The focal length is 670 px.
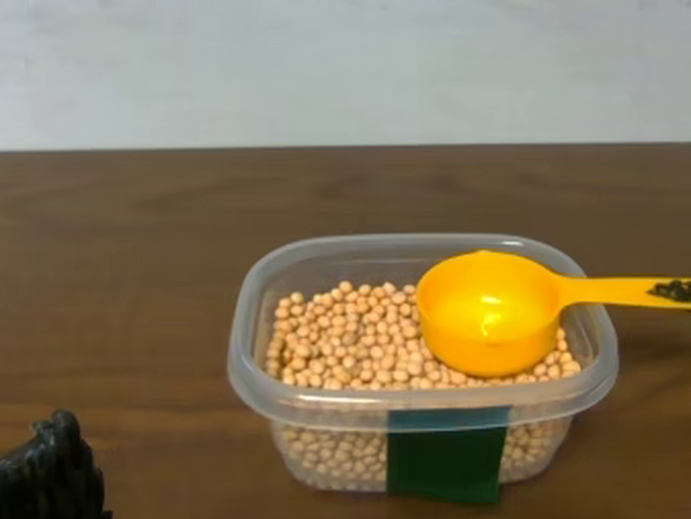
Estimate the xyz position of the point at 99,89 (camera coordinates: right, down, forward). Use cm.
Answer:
(-20.8, -14.6, 58.6)

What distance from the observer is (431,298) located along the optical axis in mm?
305

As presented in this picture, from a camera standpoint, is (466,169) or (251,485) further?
(466,169)

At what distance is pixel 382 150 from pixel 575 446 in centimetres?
36.3

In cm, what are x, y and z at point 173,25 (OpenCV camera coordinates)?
(-14.0, -19.3, 55.9)

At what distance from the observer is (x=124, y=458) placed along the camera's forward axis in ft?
1.043

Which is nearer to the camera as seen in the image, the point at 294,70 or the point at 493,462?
the point at 493,462

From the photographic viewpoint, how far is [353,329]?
12.23 inches

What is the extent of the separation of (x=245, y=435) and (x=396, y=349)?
8.8cm

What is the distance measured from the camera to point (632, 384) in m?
0.343

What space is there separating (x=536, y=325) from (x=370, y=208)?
25.1cm

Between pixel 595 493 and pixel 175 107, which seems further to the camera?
pixel 175 107

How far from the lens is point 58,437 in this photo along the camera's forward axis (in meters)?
0.097

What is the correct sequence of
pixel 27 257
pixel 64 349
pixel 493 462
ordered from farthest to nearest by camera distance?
pixel 27 257
pixel 64 349
pixel 493 462

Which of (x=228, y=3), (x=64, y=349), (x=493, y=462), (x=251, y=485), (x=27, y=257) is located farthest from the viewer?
(x=228, y=3)

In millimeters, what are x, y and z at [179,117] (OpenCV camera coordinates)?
(-144, -125, 601)

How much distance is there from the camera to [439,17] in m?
0.558

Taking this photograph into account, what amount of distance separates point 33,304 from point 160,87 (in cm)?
24.1

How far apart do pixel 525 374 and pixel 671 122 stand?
44.9cm

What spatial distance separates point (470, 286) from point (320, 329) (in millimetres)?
73

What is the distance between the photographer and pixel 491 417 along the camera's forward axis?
242mm

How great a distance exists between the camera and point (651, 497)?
28.3 centimetres

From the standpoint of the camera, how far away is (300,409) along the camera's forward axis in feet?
0.802
